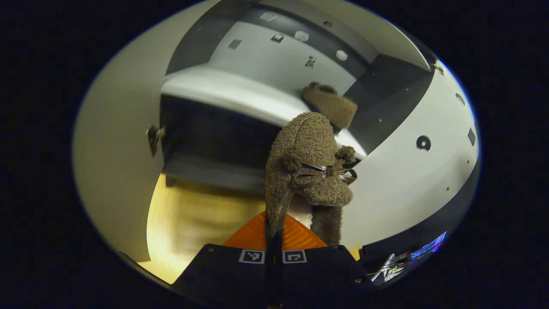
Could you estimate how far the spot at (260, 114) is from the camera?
About 20.2 centimetres.
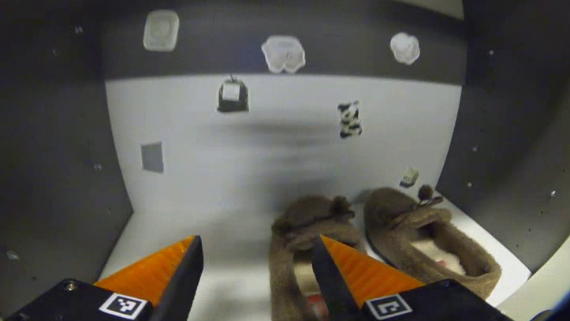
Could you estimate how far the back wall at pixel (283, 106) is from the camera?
About 27.8 centimetres.
